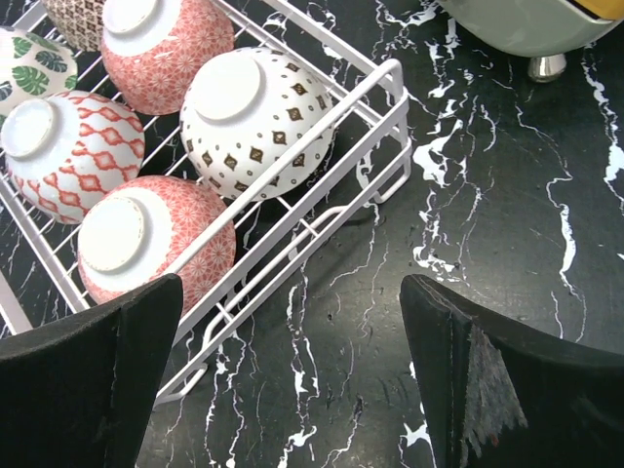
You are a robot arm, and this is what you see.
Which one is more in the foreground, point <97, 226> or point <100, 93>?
Point <97, 226>
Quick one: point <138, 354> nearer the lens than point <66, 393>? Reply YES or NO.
NO
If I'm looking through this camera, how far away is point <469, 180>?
~29.1 cm
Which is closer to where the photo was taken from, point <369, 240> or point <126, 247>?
Point <126, 247>
